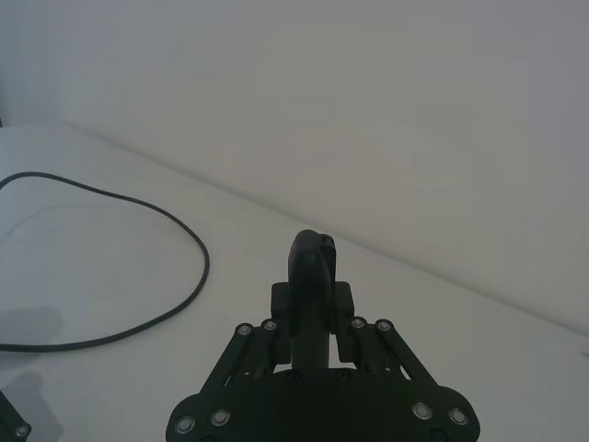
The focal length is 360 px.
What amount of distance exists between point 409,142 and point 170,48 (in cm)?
33.5

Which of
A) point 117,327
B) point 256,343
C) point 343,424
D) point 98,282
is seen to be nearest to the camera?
point 343,424

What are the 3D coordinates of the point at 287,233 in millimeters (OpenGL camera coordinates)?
(-11, -15, -443)

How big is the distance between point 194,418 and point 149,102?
536 mm

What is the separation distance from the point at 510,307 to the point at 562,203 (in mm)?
124

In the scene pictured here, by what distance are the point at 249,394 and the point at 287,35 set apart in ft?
1.258

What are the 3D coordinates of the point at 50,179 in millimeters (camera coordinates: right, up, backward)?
(-314, 53, -457)

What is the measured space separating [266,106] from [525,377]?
1.274 ft

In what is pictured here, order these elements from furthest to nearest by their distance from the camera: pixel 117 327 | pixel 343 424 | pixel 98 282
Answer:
pixel 98 282
pixel 117 327
pixel 343 424

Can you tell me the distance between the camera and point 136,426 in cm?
21.6

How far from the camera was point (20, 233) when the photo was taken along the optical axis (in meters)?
0.361

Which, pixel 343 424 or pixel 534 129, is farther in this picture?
pixel 534 129

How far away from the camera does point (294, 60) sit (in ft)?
1.319

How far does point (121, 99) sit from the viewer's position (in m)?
0.568

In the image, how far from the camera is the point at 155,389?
0.778 ft

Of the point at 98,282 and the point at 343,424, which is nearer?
the point at 343,424

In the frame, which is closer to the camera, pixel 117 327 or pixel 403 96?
pixel 117 327

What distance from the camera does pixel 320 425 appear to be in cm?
9.6

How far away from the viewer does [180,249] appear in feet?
1.246

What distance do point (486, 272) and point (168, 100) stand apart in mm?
475

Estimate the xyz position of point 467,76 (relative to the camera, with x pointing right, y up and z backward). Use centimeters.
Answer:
(15.7, 13.3, -33.0)

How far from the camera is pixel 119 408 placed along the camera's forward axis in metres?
0.224

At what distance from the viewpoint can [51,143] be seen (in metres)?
0.555
